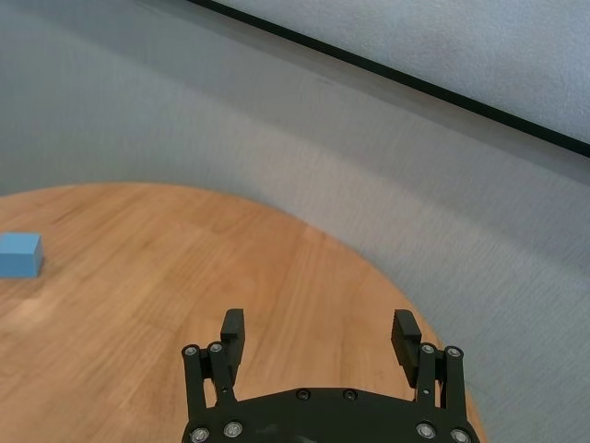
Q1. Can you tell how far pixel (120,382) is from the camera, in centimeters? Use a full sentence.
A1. From the viewpoint of this photo, pixel (120,382) is 28.5 cm away.

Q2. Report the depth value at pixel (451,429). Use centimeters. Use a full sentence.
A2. The z-distance from the camera to pixel (451,429) is 10.1 cm.

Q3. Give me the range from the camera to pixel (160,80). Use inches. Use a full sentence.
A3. In camera coordinates, pixel (160,80) has a depth of 22.9 in.

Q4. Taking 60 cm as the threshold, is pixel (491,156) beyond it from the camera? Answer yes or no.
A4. No

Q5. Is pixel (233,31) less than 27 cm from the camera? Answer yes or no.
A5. No

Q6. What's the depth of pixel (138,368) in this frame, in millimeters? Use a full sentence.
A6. Seen from the camera, pixel (138,368) lies at a depth of 298 mm.

